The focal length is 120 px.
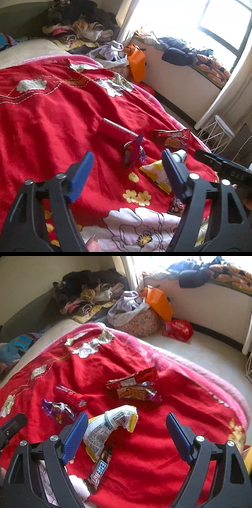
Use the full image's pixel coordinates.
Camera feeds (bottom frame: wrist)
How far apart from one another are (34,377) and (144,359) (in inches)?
16.12

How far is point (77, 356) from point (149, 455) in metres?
0.317

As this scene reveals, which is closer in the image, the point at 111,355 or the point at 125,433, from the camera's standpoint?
the point at 125,433

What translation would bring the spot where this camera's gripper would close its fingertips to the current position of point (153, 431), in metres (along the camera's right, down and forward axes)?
(0.039, 0.036, 0.036)

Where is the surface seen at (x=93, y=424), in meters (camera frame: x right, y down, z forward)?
(-0.047, 0.061, 0.160)

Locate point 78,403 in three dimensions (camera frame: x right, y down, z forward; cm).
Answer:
(-8.9, 4.0, 20.8)

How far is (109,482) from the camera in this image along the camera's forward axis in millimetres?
125

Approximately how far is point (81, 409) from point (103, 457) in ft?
0.342

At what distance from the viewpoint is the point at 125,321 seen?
1.177 m

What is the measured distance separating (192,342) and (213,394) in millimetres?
1151

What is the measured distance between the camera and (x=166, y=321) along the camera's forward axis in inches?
46.87

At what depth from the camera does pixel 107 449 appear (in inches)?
5.96

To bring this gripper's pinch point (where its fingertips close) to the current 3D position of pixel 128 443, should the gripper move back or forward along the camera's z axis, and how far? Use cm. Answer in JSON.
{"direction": "forward", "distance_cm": 3.0}

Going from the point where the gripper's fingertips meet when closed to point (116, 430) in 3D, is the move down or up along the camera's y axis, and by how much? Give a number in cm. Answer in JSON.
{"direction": "down", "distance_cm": 3.7}

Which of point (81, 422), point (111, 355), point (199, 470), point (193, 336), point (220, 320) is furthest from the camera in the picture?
point (193, 336)

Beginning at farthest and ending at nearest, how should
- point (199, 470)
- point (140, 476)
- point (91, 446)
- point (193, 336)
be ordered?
point (193, 336) → point (91, 446) → point (140, 476) → point (199, 470)

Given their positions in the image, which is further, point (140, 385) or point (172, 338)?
point (172, 338)

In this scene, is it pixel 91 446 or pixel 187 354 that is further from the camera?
pixel 187 354

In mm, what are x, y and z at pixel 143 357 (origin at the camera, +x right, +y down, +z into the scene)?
(39, -54, 260)

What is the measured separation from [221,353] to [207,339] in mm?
271

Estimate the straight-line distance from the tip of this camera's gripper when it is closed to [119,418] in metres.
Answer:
0.033

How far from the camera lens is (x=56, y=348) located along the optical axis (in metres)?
0.508

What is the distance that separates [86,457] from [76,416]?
7.7 cm

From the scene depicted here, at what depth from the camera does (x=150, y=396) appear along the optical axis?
0.639 ft

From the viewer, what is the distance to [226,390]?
0.590 feet

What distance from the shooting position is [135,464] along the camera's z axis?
13.6cm

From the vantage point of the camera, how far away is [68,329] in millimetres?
814
